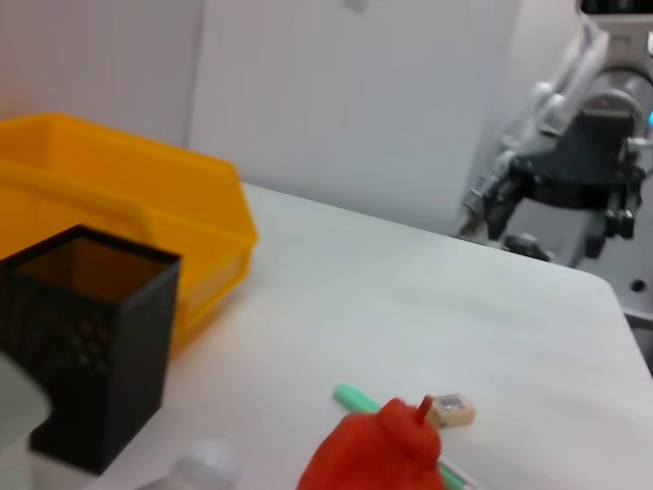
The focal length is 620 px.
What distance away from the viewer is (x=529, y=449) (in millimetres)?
447

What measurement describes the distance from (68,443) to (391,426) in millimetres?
178

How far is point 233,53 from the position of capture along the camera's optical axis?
0.848 metres

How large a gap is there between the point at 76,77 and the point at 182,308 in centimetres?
30.8

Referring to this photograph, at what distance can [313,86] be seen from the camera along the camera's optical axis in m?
0.844

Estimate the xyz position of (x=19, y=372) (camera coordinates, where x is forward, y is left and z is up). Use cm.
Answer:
(32.7, 15.6, -6.5)

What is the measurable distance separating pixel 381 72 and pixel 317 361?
466mm

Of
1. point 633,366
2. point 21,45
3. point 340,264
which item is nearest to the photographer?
point 21,45

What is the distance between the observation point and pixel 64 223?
434 millimetres

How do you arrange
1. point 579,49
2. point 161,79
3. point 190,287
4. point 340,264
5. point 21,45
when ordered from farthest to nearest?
point 579,49 → point 161,79 → point 340,264 → point 21,45 → point 190,287

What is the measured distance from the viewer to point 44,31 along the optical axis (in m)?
0.547

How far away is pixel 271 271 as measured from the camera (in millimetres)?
637

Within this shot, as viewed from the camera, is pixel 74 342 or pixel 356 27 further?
pixel 356 27

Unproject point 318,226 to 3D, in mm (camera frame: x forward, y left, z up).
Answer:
(787, 1, 27)

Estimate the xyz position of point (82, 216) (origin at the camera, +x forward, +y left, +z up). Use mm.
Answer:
(427, 162, 21)

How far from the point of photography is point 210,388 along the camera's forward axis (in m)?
0.441

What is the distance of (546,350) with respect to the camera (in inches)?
23.28

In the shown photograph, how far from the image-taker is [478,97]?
2.685ft

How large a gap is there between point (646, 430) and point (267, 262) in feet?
1.225

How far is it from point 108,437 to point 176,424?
0.063 meters

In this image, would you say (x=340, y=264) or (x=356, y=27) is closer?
(x=340, y=264)

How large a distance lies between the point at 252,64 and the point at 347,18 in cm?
14.1
